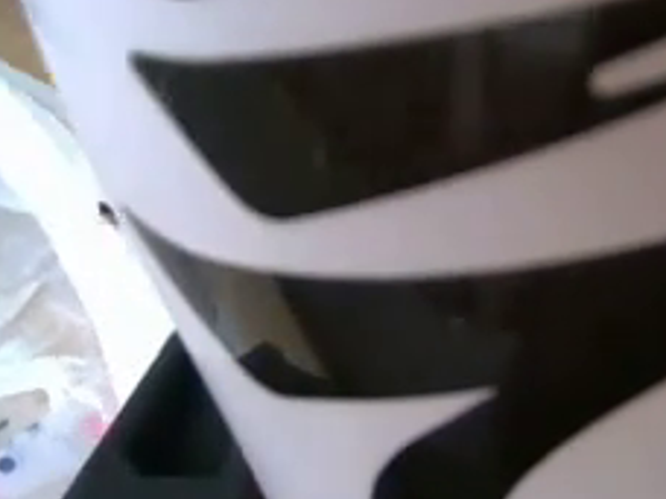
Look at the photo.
[INFO] farther target (the spot at (129, 482), the spot at (349, 97)): The spot at (129, 482).
[INFO] farther target (the spot at (59, 170), the spot at (316, 386)): The spot at (59, 170).
[INFO] lens-to-bottle seen at (559, 170) distance: 4.4 centimeters.
[INFO] spatial distance the bottle seen at (559, 170) to the spot at (129, 482): 5.5 centimeters.
[INFO] the spot at (372, 316) camera distance: 5.2 centimeters.
[INFO] Euclidean distance the spot at (372, 316) to the spot at (59, 170): 29.4 centimeters.
[INFO] range the spot at (316, 386) to the spot at (351, 310): 0.8 centimeters.
[INFO] direct distance the spot at (240, 214)–the spot at (349, 97): 1.0 centimeters.
